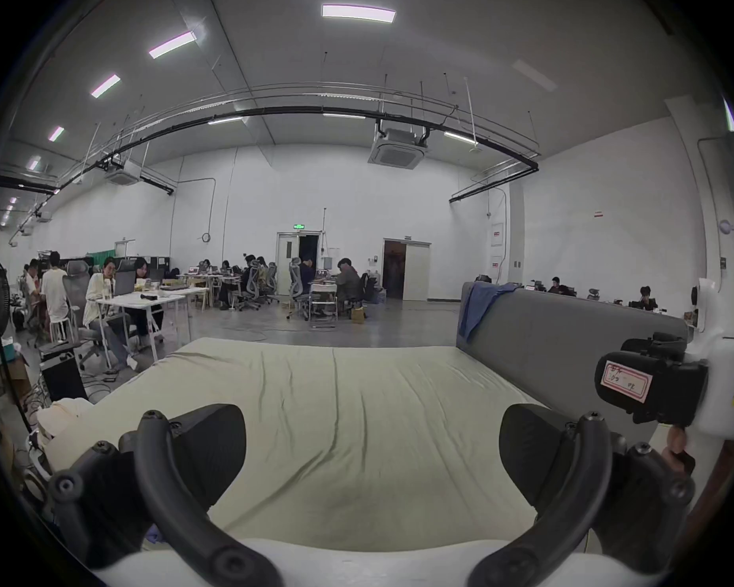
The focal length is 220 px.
1. Is it the spot at pixel [361, 131] or the spot at pixel [458, 132] that's closer to the camera?
spot at pixel [458, 132]
2. What depth would a depth sensor at the camera report for the spot at pixel [321, 353], in m?
1.39
3. Can you tell how far the spot at pixel [417, 161] is from the camera, in m?
4.02
4. From the camera's viewpoint, is the spot at pixel [432, 177] closer in than the spot at pixel [300, 378]?
no
5. Is distance camera to the spot at pixel [381, 330] smaller than 5 metres?
yes
